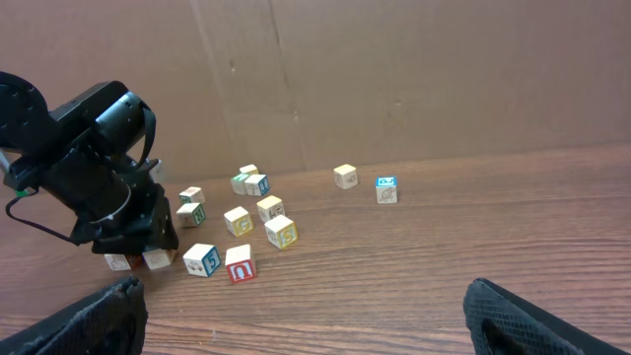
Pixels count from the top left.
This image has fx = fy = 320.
1. What gripper opening do I need for the cream cube at (281, 231), in meters? Round it. Return JSON.
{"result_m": 0.04}
2. Camera distance of the blue-faced cube at (386, 181), in meters? Round it. Return JSON.
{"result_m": 0.48}
3. Q: distance between the cream cube at (281, 231) and the blue-faced cube at (386, 181), in meters? Round it. Return JSON.
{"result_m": 0.18}
